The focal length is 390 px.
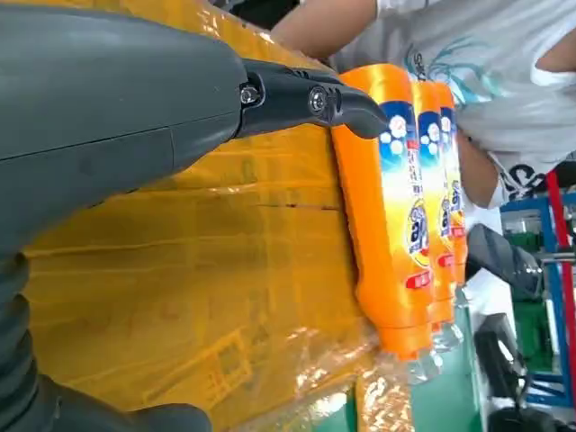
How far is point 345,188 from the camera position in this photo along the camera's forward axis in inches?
13.83

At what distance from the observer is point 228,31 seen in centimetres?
27.2

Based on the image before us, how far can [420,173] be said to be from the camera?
0.363 m

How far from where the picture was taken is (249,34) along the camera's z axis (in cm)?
29.0

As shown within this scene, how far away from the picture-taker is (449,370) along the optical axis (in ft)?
1.885

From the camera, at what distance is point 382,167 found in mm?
326
